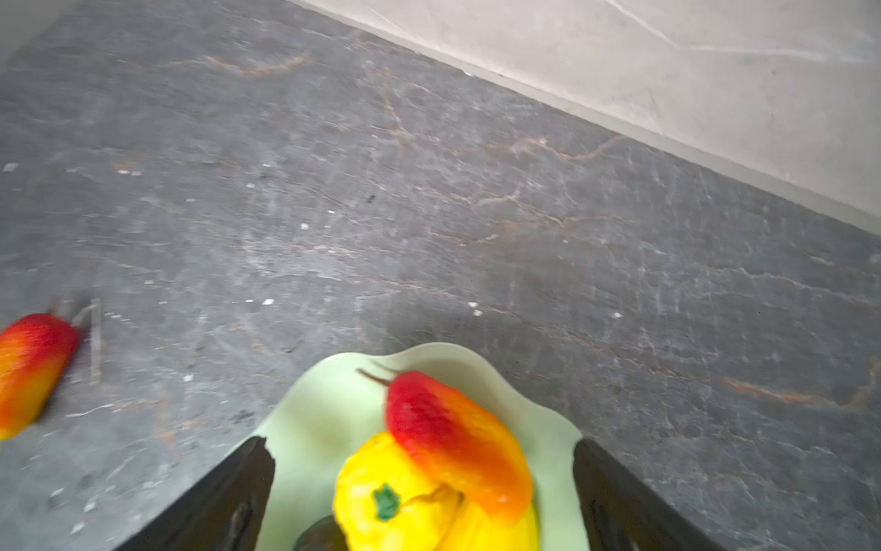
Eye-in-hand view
The gripper must shift which way to line up with the pale green fruit bowl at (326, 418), left or right? Reply in plain English.
It's left for the pale green fruit bowl.
Still short of the pale green fruit bowl after the jaws advance 0.052 metres straight ahead?
yes
